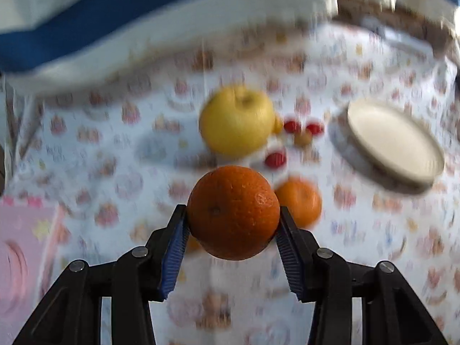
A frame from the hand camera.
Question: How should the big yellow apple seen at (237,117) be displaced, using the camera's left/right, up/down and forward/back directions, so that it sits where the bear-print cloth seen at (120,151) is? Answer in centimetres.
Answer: Left 16.1 cm; down 3.4 cm; forward 5.8 cm

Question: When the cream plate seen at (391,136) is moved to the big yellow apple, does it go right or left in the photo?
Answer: Left

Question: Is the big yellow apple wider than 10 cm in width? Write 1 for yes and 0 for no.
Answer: 0

